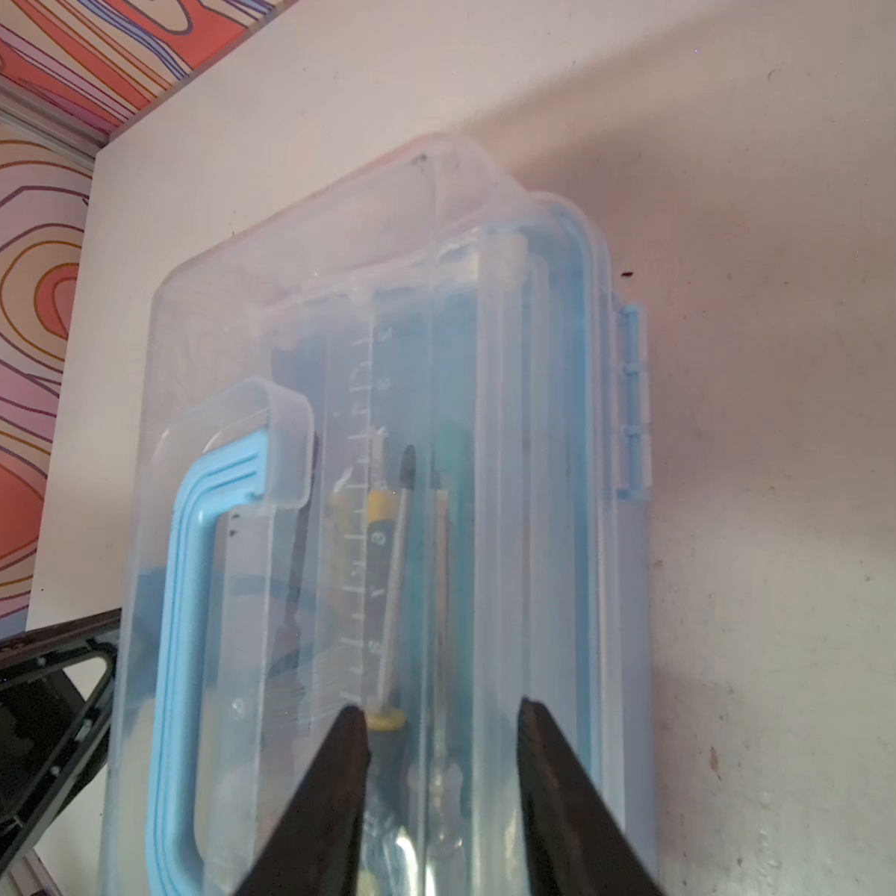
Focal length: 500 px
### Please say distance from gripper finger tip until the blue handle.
Distance is 0.078 m.

